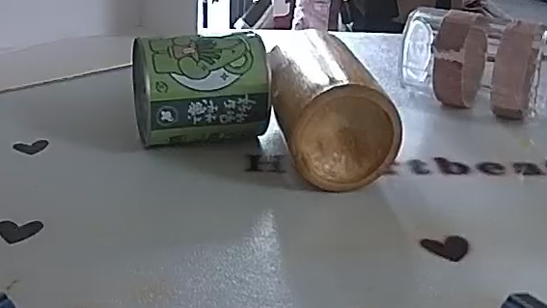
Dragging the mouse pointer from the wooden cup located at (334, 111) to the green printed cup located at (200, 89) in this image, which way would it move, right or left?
left

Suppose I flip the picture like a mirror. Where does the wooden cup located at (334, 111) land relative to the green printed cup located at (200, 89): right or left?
left

